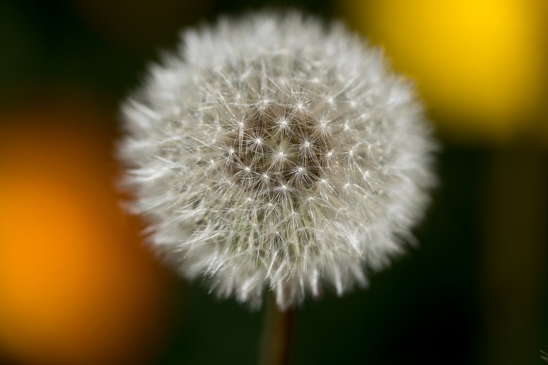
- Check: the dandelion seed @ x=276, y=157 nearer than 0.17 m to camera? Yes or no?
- Yes
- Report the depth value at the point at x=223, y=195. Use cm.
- 9.6 cm
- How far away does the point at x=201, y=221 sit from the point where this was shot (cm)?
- 9.9 cm
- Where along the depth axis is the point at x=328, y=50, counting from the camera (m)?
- 0.110 m
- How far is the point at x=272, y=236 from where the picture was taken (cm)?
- 9.5 cm
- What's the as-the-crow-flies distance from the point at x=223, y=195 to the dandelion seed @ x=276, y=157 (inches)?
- 0.4 in
